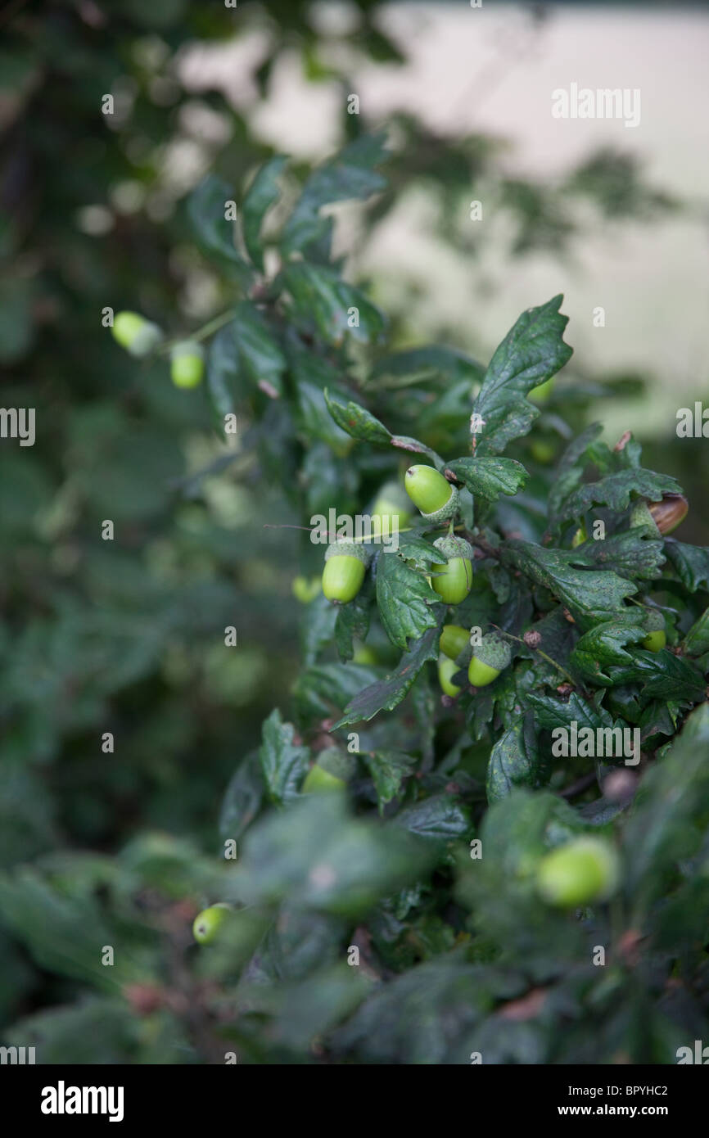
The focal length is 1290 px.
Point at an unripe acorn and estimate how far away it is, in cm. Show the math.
Pixel: (578, 873)
Opposite edges: (537, 887), (617, 858)
Size in pixels = √((617 - 537)² + (887 - 858)²) = 85 px
True size ≈ 2.1 cm
Depth = focal length · true size / size in pixels = 1290 · 2.1 / 85 = 31.9 cm
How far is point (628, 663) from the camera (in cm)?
38.9
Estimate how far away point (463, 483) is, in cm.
41.8
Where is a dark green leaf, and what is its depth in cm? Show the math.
Pixel: (520, 376)
Opposite edges: (481, 454), (557, 296)
Size in pixels = √((557 - 481)² + (454 - 296)²) = 175 px
True size ≈ 5.8 cm
Depth = focal length · true size / size in pixels = 1290 · 5.8 / 175 = 42.8 cm
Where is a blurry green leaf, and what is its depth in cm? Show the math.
Pixel: (335, 189)
Opposite edges: (282, 247), (384, 137)
Size in pixels = √((384 - 282)² + (247 - 137)²) = 150 px
True size ≈ 6.1 cm
Depth = focal length · true size / size in pixels = 1290 · 6.1 / 150 = 52.5 cm
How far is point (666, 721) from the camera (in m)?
0.40
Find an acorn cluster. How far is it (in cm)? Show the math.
Pixel: (151, 339)
Opposite edges: (114, 318), (203, 375)
Size in pixels = √((203 - 114)² + (375 - 318)²) = 106 px
True size ≈ 4.5 cm
Depth = focal length · true size / size in pixels = 1290 · 4.5 / 106 = 54.8 cm
